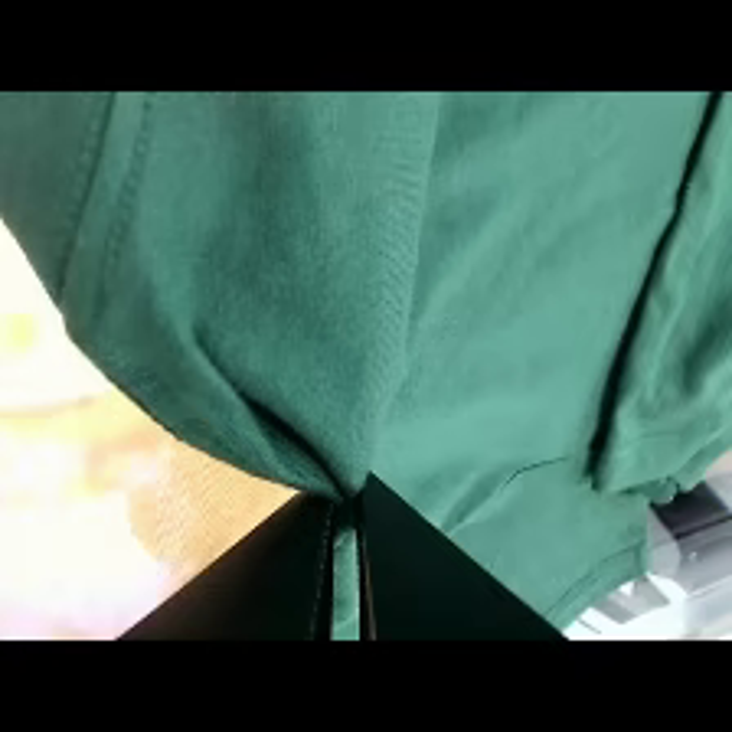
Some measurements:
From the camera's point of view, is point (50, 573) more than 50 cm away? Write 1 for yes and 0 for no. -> 0
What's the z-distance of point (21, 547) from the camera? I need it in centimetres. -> Maybe 25.2 cm.
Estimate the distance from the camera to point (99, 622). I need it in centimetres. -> About 28.3 cm.
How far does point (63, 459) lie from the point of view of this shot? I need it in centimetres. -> 24.1 cm, roughly.
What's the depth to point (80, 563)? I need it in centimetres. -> Roughly 26.6 cm from the viewpoint.
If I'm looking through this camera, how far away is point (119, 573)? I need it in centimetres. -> Roughly 27.6 cm from the viewpoint.
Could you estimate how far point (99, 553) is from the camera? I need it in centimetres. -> Close to 26.8 cm.
